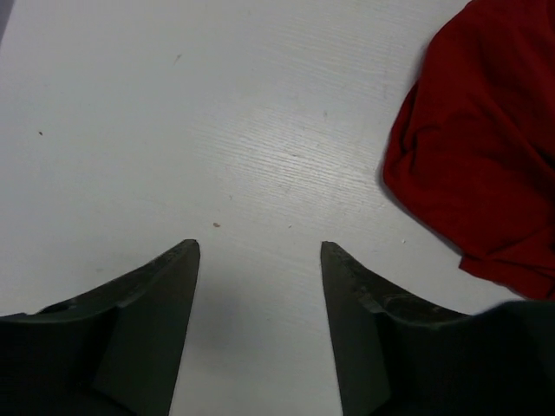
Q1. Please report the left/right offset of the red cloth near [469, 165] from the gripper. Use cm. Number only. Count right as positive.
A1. 19.7

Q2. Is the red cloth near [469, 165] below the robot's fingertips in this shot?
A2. no

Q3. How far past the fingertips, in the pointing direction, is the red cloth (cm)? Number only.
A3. 16.2

